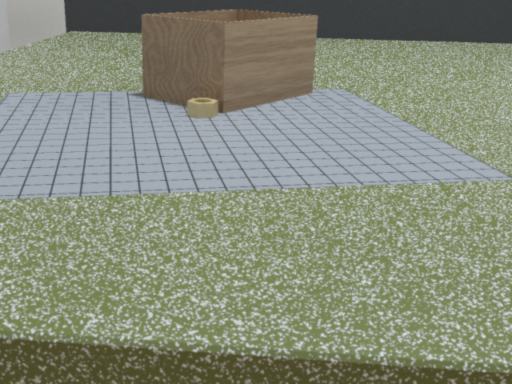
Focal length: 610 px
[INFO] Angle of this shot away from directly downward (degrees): 70
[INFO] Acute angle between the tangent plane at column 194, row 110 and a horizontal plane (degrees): 90
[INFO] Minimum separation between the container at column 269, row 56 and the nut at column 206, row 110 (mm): 5
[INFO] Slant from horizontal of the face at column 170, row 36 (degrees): 90
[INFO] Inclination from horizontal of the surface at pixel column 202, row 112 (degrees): 90
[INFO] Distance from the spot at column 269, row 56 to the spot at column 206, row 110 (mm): 102
